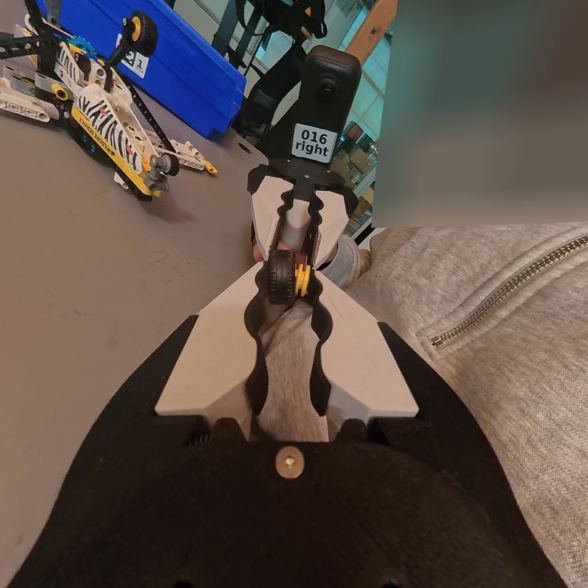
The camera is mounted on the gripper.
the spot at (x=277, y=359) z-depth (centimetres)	19.2
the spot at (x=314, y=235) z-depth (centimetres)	14.9
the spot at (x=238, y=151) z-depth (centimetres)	51.3
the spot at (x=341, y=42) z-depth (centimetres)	388.5
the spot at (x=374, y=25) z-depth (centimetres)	205.3
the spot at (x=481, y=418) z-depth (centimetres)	12.4
